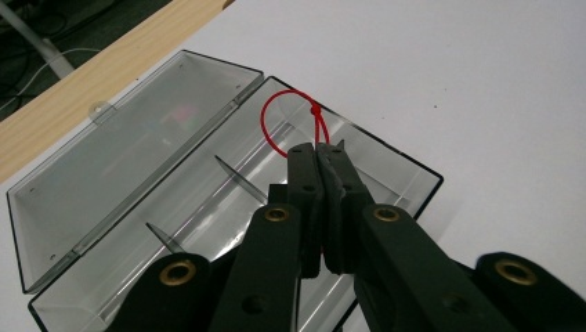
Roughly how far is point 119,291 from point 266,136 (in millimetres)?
138

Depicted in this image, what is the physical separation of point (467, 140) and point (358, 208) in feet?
0.551

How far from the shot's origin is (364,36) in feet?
0.885

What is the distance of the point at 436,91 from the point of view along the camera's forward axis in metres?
0.232

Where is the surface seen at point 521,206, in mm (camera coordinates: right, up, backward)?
(144, -26, -185)

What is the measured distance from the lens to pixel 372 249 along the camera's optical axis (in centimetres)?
6.8

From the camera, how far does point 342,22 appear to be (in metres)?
0.282

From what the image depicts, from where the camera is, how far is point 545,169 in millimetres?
195

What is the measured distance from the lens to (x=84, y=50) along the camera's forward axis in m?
1.520

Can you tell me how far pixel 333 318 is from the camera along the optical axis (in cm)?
16.8

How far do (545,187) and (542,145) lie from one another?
0.032 meters

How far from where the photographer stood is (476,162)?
20.2 cm

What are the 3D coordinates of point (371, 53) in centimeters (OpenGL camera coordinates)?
(6.9, 9.7, -25.9)

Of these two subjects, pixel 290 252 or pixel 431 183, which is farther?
pixel 431 183

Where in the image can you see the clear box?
(138, 139)

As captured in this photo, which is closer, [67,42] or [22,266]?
[22,266]

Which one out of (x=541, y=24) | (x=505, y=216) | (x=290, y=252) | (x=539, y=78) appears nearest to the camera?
(x=290, y=252)

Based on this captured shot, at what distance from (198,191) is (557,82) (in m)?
0.280
